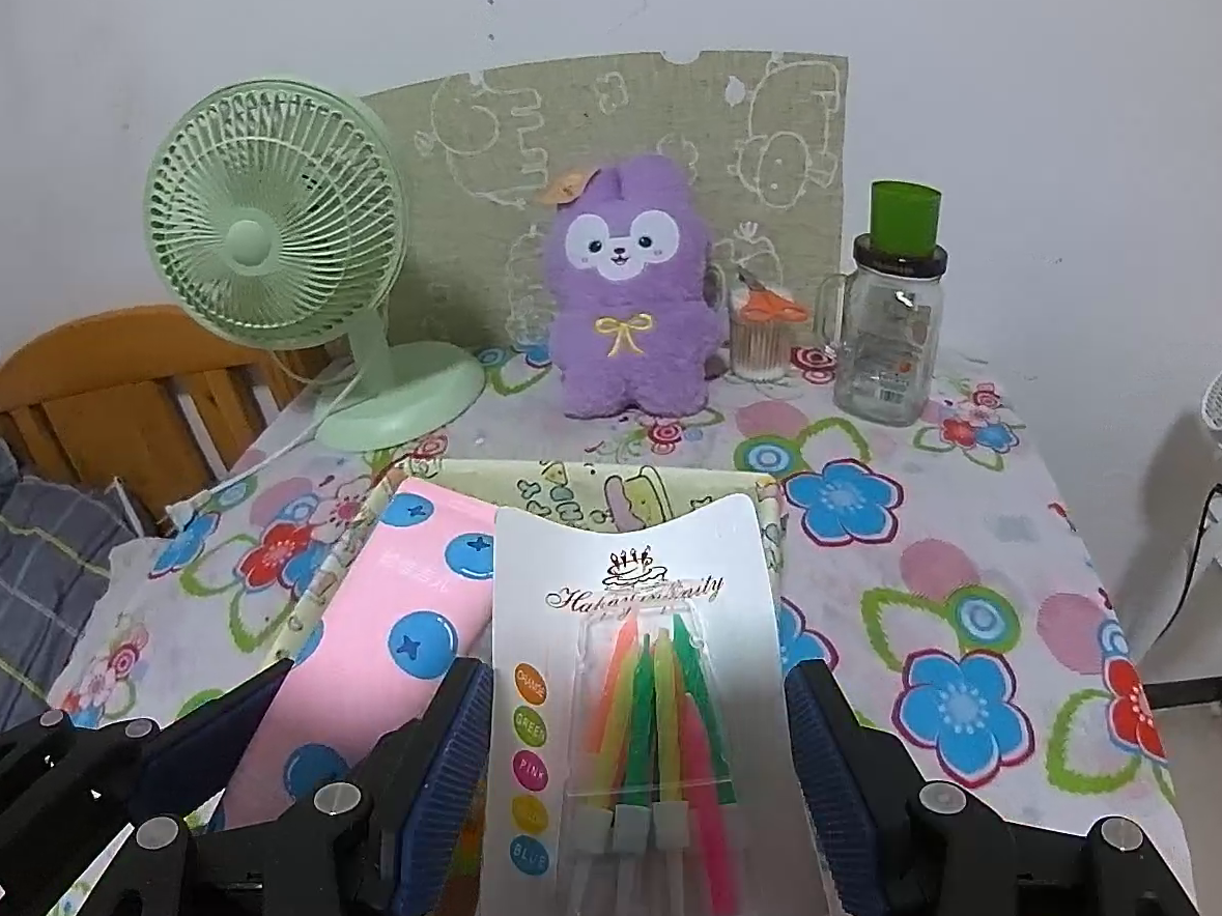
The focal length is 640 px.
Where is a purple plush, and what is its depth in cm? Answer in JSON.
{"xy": [629, 290], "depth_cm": 46.8}
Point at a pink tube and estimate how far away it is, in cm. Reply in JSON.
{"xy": [406, 622], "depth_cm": 13.7}
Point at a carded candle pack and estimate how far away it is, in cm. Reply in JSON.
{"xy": [655, 715], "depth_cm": 12.5}
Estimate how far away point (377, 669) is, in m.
0.130
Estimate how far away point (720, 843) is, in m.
0.108
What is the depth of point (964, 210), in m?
0.480
